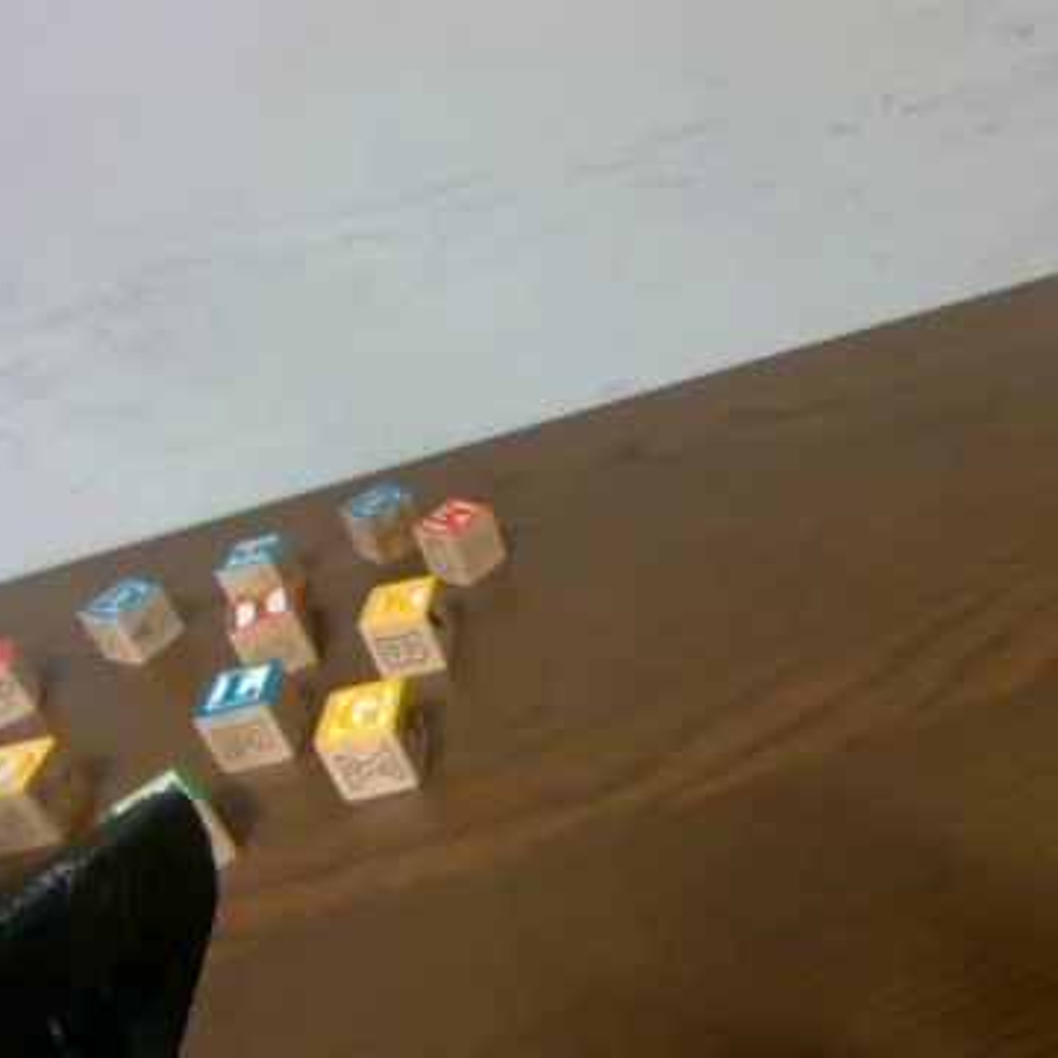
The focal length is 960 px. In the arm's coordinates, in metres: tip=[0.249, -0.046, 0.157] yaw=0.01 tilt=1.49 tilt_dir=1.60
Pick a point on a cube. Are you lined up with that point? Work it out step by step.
Cube: at (248, 715)
Spot straight below the gripper: below the picture
Offset right in the picture ≈ -0.199 m
Offset up in the picture ≈ 0.219 m
Picture right, in the arm's axes = (cos(yaw), sin(yaw)) = (cos(0.01), sin(0.01)) = (1.000, 0.010)
Picture up, in the arm's axes = (-sin(yaw), cos(yaw)) = (-0.010, 1.000)
Move = offset right · picture right + offset up · picture up = -0.199 · (1.000, 0.010) + 0.219 · (-0.010, 1.000) = (-0.201, 0.217) m
Target = tip + move = (0.249, -0.046) + (-0.201, 0.217) = (0.048, 0.171) m
Length of the move = √((-0.201)² + 0.217²) = 0.296 m
Lined up (within 0.02 m)? 0.296 ≥ 0.02, so no
